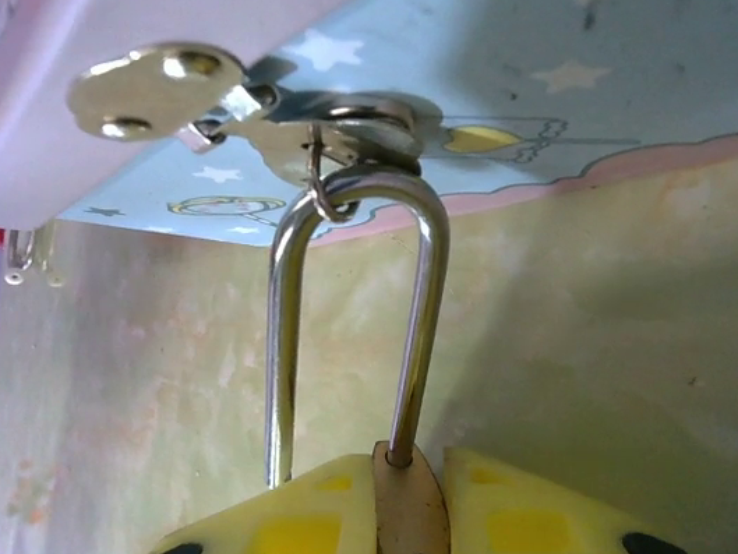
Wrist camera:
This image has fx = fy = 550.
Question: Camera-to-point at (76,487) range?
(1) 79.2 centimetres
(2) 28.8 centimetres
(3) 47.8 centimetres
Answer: (2)

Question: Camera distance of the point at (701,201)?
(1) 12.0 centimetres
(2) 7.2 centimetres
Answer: (2)

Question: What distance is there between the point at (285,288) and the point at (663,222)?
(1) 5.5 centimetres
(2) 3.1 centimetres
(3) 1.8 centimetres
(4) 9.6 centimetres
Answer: (1)

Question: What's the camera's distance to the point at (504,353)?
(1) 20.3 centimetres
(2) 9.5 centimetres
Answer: (2)

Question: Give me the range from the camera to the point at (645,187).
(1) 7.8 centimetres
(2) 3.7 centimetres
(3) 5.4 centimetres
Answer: (1)

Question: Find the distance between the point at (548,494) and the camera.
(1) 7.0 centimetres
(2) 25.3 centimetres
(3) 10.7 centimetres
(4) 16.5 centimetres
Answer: (1)

